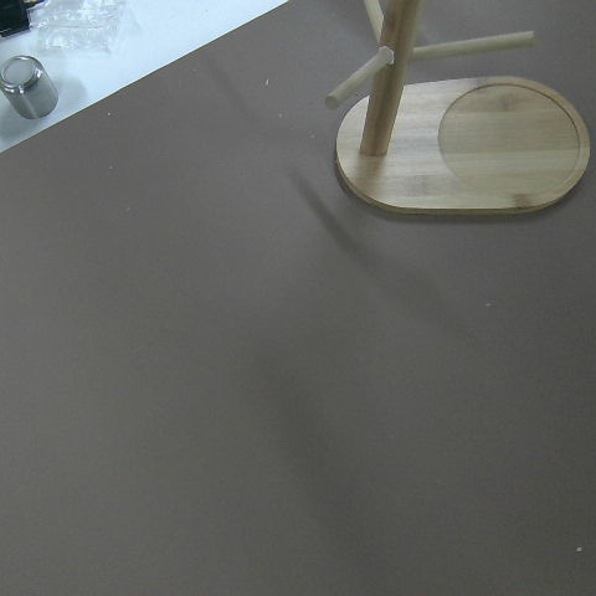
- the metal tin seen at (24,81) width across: 5.4 cm
